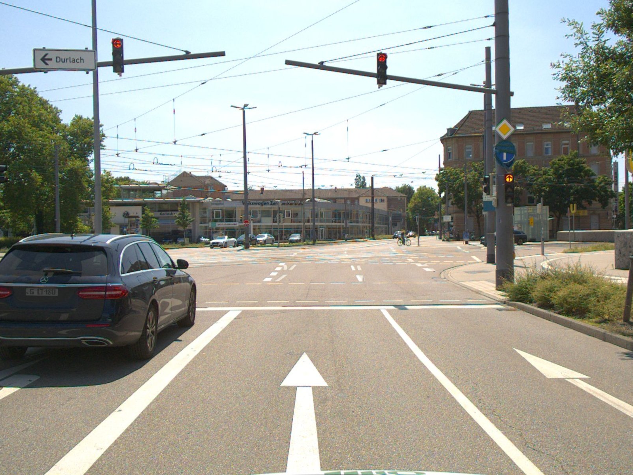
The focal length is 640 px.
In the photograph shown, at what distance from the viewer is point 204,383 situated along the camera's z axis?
683 cm

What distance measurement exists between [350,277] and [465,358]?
1557 centimetres

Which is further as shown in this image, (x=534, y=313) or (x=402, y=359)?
(x=534, y=313)

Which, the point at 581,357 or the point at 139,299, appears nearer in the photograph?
the point at 139,299

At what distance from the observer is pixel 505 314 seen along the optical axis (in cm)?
1287

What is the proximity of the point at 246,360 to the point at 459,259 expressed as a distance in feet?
95.8

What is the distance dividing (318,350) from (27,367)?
3556 millimetres

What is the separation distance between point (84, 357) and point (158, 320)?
0.99 meters

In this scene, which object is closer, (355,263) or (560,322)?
(560,322)

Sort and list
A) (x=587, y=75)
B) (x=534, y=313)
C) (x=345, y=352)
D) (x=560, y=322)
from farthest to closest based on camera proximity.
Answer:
(x=534, y=313) > (x=560, y=322) > (x=587, y=75) > (x=345, y=352)

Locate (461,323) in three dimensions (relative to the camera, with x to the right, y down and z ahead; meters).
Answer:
(2.58, 1.46, 11.26)

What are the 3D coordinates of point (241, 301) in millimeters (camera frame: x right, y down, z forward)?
(-1759, 1428, 15014)

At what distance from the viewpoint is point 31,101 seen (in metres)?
77.1

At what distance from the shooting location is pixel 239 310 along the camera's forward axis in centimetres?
1341

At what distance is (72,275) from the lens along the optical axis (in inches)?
278

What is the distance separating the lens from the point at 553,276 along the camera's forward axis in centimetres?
1449

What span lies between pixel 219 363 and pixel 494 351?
367cm

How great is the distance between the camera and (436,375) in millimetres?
7130

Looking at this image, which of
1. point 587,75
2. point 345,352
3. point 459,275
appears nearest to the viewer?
point 345,352

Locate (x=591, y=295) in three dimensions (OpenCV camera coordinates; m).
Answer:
(5.16, 1.03, 11.80)

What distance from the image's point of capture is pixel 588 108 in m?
10.5

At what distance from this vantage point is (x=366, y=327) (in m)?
11.0

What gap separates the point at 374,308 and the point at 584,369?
6584 mm
